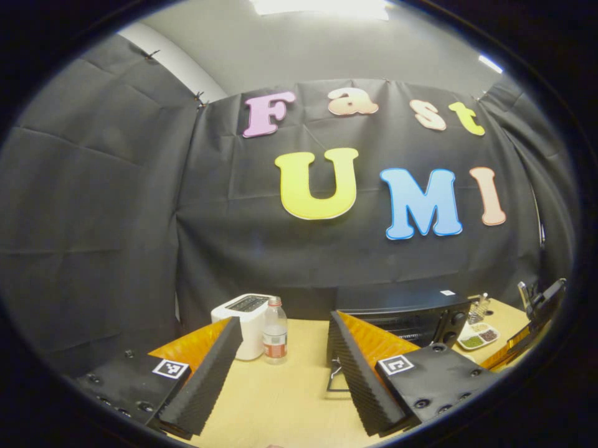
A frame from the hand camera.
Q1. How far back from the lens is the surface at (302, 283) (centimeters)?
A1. 77.2 cm

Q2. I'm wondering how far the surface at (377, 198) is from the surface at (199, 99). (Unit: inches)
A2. 55.9 in

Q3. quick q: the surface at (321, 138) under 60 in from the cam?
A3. Yep

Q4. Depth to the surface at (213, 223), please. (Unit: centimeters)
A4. 83.7 cm

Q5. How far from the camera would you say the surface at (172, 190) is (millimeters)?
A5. 797 mm

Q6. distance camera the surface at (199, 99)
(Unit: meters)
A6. 1.059 m

